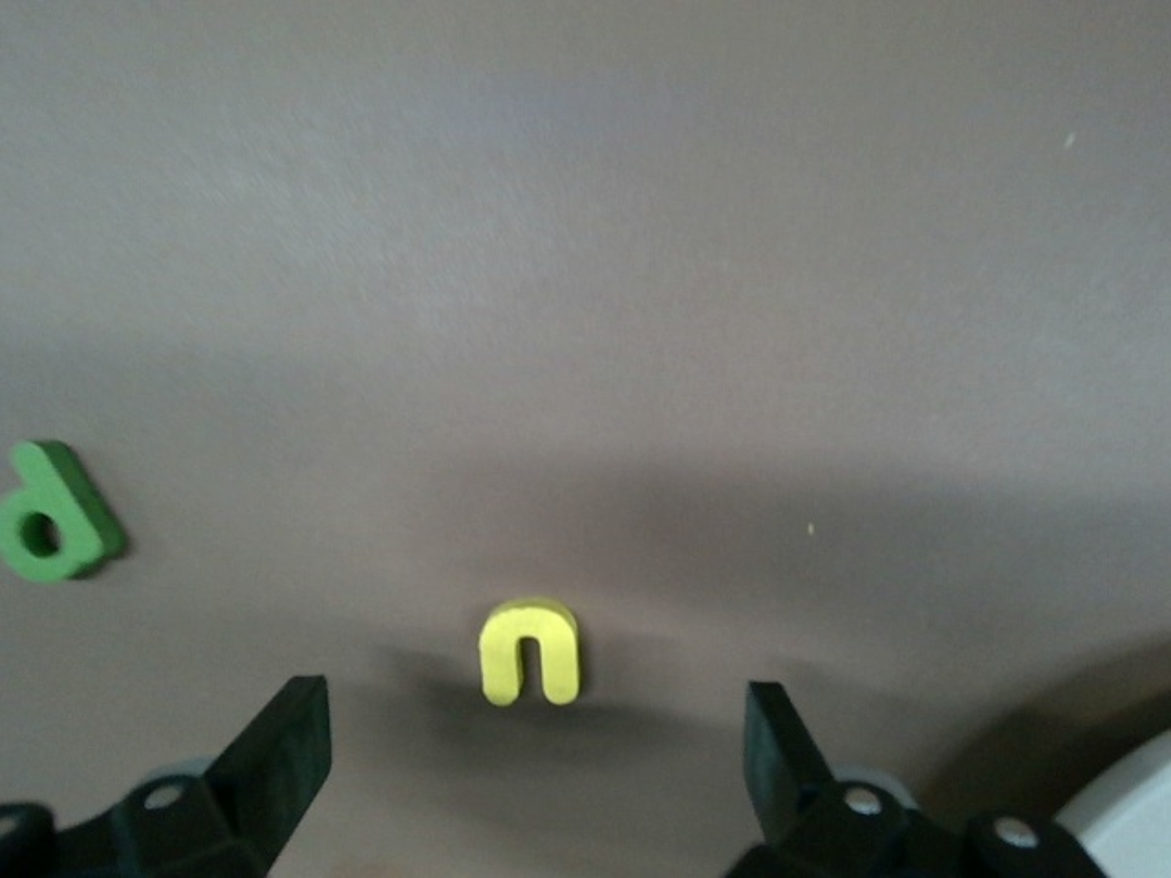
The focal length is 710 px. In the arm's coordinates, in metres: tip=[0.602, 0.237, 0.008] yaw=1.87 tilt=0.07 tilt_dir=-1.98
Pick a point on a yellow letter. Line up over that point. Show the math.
Yellow letter: at (542, 621)
Going straight down, the gripper lands at: (546, 685)
Error right in the picture ≈ -0.001 m
Error up in the picture ≈ 0.016 m
Picture right, in the arm's axes = (cos(yaw), sin(yaw)) = (cos(1.87), sin(1.87)) = (-0.295, 0.956)
Picture up, in the arm's axes = (-sin(yaw), cos(yaw)) = (-0.956, -0.295)
Move = error right * picture right + error up * picture up = -0.001 * (-0.295, 0.956) + 0.016 * (-0.956, -0.295) = (-0.015, -0.006) m
Target = tip + move = (0.602, 0.237) + (-0.015, -0.006) = (0.587, 0.231) m
Distance to move = sqrt((-0.015)^2 + (-0.006)^2) = 0.016 m
Lined up before the move (within 0.02 m)? 0.016 < 0.02, so yes
